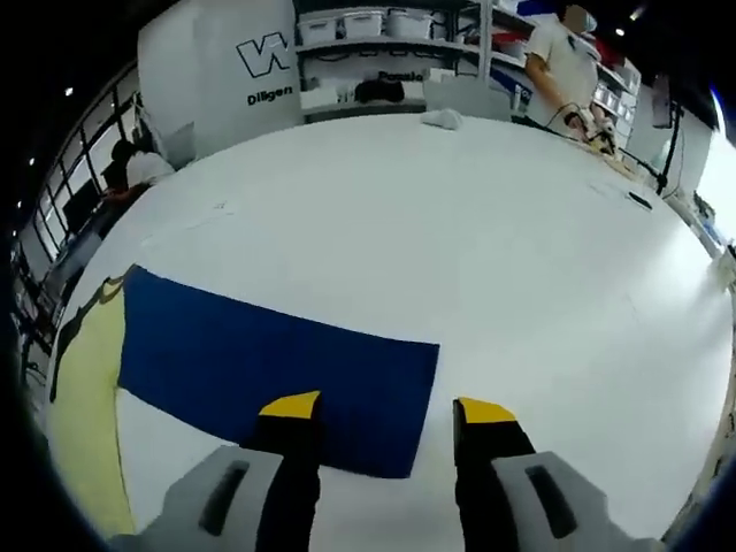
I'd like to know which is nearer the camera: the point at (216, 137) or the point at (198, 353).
point at (198, 353)
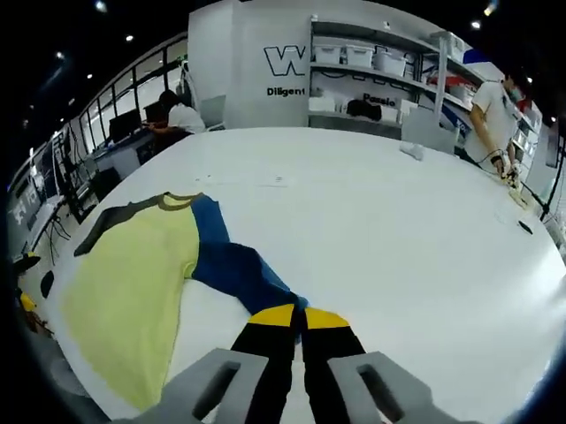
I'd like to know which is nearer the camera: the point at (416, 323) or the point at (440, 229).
point at (416, 323)
